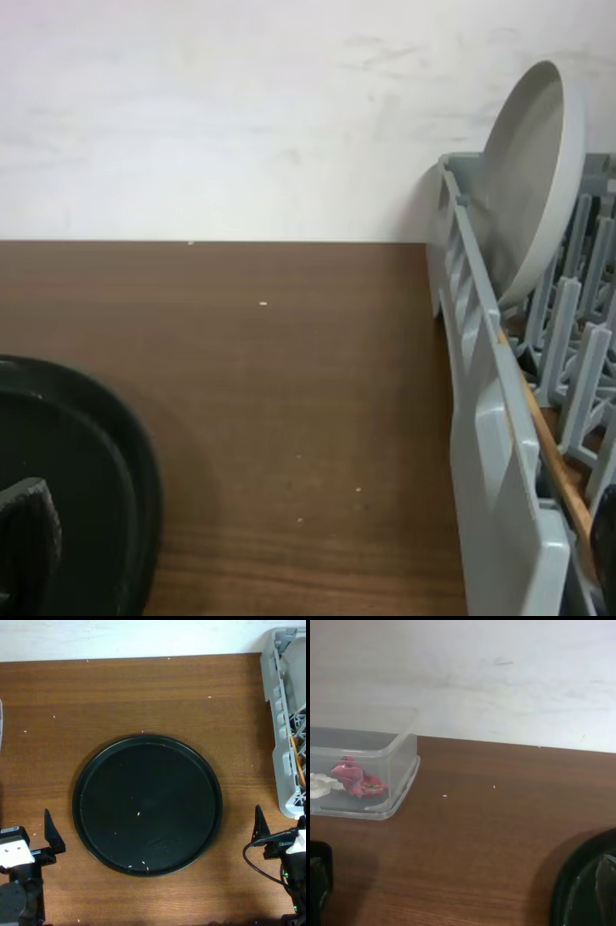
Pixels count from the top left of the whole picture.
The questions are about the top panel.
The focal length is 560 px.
Q1. How much further along its pointing direction must the tool tip go to reach the level of the grey rack at (488, 461) (inches)?
A1. 4.9in from the fingertips.

Q2. Determine if the grey rack at (488, 461) is positioned left of the end effector. Write 1 for yes and 0 for no.
A2. 0

